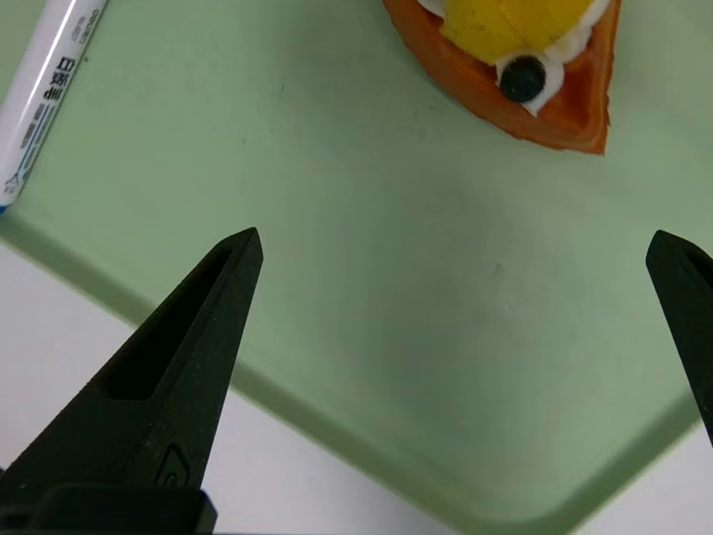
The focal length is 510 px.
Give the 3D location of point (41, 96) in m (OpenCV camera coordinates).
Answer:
(-0.118, -0.065, 0.203)

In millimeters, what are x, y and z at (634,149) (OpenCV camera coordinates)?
(105, -45, 181)

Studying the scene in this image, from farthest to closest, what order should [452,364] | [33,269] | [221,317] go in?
[33,269], [452,364], [221,317]

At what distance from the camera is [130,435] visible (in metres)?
0.070

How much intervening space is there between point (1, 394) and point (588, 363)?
0.293m

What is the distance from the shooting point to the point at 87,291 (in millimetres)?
235

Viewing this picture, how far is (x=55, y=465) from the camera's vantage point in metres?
0.066

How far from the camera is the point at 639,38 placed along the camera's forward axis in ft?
0.555

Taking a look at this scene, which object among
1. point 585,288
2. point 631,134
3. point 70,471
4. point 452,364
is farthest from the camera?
point 452,364

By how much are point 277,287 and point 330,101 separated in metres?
0.083

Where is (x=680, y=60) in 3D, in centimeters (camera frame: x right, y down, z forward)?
(11.6, -7.4, 16.9)

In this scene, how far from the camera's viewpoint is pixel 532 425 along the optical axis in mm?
228

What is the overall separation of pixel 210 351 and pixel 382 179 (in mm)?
126

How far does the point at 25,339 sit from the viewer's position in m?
0.264

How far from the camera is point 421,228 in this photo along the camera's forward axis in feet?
0.677

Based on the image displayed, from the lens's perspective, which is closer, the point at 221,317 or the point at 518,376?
the point at 221,317

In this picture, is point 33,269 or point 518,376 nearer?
point 518,376

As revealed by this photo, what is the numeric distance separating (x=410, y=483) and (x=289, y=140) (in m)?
0.172

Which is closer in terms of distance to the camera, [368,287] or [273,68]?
[273,68]

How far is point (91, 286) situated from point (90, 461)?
0.626 ft

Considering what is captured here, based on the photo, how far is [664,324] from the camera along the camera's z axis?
0.659 feet

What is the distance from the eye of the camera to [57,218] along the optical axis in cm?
23.6

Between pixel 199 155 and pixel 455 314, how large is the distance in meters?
0.125
